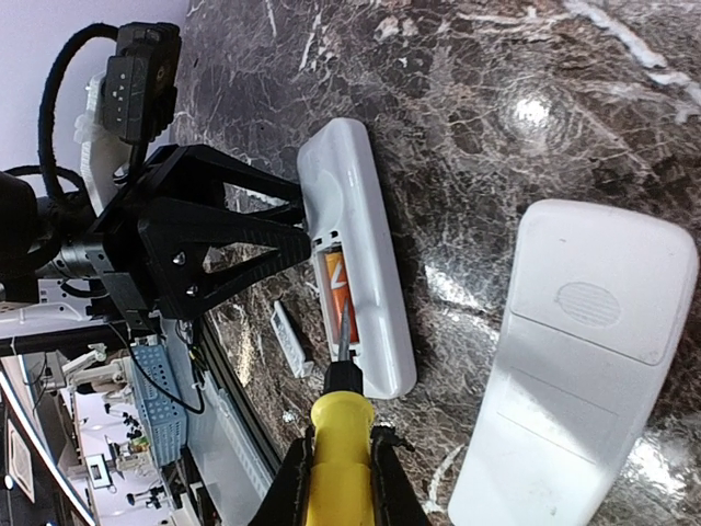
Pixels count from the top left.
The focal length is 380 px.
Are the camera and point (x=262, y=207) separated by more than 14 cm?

Yes.

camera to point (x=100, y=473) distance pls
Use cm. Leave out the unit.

255.4

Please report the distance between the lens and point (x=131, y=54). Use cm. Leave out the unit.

12.0

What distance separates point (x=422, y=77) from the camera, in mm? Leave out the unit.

141

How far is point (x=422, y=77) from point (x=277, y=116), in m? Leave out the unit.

0.131

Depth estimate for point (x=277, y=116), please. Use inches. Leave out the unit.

9.6

